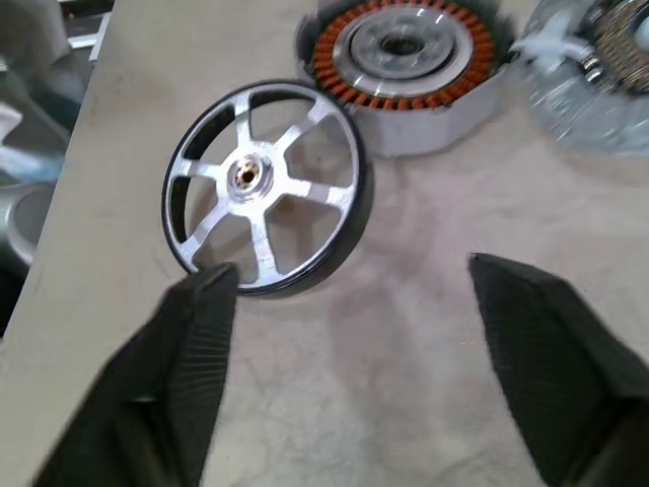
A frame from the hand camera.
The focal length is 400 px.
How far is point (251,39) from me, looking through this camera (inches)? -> Approx. 9.0 in.
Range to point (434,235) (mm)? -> Approx. 156 mm.
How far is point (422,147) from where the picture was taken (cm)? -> Approx. 17.1 cm.
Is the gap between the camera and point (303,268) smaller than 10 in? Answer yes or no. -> Yes.
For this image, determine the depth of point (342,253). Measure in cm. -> Approx. 14.5 cm.
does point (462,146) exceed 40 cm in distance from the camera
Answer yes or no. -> No.
